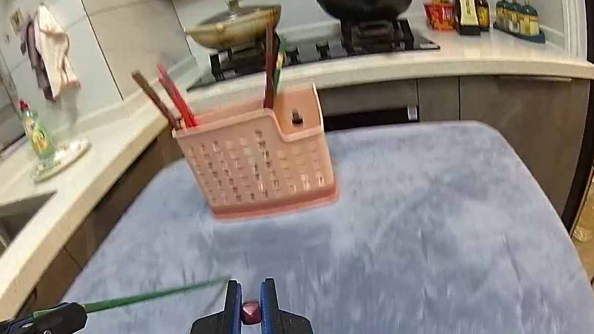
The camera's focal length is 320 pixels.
(1) Based on the photo, is the pink holder near (254, 162) narrow enough to grip with fingers that open to 320 mm? Return a boolean.
Solution: True
(2) To bring the blue cloth near (444, 264) to the pink holder near (254, 162), should the robot move it toward the left or the right side of the image?
Solution: left
(3) In this photo, would you say the pink holder near (254, 162) is down or up from the blue cloth near (444, 264)?
Solution: up
